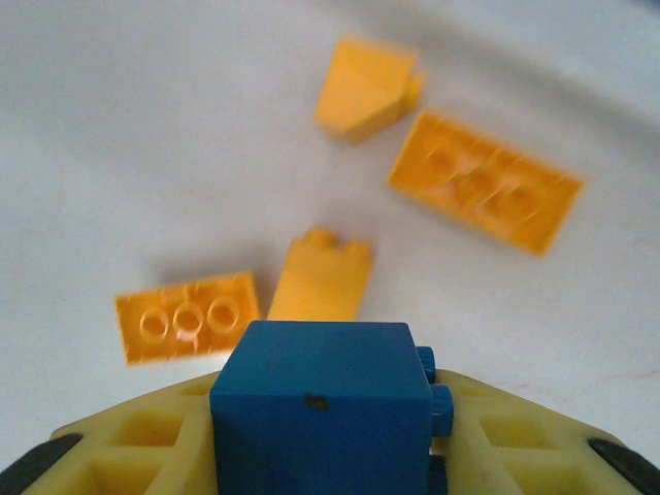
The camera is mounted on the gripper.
Prompt: How much distance separates the camera from the blue square plastic brick located at column 325, row 407?
A. 0.068 metres
B. 0.113 metres
Response: A. 0.068 metres

Prompt: Distance of the point at column 584, row 213 from the lens?
A. 0.276 metres
B. 0.097 metres
C. 0.164 metres
D. 0.057 metres
Response: C. 0.164 metres

Prompt: Which object, the point at column 315, row 421 or the point at column 452, row 175, has more distance to the camera?
A. the point at column 315, row 421
B. the point at column 452, row 175
Response: B. the point at column 452, row 175

Prompt: Checking: how far is the point at column 523, row 125 from my camera right now?
A. 0.101 metres
B. 0.062 metres
C. 0.038 metres
D. 0.166 metres
Response: D. 0.166 metres

Prompt: Can you tell if the point at column 208, row 177 is closer to the camera than the point at column 237, row 426?
A. No
B. Yes
Response: A. No

Prompt: Not the pixel distance, the real one: how far is the point at column 452, row 175 from the blue square plastic brick located at column 325, row 407?
A. 0.183 metres
B. 0.111 metres
Response: B. 0.111 metres

Prompt: camera to the point at column 567, row 182 distance pls
A. 0.025 metres
B. 0.144 metres
C. 0.045 metres
D. 0.080 metres
Response: B. 0.144 metres

